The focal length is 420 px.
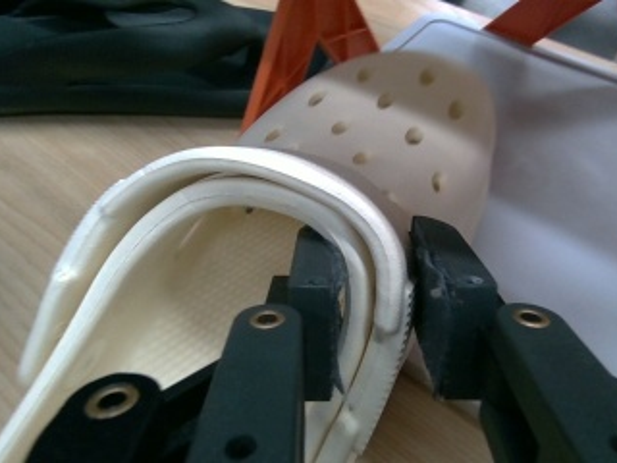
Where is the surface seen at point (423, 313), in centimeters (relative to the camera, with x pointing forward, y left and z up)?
(8.8, -2.5, -1.8)

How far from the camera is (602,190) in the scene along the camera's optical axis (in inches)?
8.44

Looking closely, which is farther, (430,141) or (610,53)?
(610,53)

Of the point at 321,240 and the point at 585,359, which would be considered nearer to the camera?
the point at 585,359

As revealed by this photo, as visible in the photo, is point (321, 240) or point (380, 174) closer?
point (321, 240)

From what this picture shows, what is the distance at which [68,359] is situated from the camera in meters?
0.110

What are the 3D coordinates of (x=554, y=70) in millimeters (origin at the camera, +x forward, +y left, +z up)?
(280, -173, 113)

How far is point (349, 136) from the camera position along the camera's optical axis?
6.43 inches

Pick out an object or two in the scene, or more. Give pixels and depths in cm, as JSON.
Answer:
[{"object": "cream clog", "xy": [251, 222], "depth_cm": 14.7}]

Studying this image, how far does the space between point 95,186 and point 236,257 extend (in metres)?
0.141

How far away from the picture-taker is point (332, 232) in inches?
3.70

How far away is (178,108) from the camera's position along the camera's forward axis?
26.9 cm

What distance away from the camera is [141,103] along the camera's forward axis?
0.266 m

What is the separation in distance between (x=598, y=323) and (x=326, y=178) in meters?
0.152

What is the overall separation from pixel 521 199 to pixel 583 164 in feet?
0.164

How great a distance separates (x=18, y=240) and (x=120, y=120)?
0.096m

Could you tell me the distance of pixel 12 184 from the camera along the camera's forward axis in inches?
9.81

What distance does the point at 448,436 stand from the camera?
0.518 feet
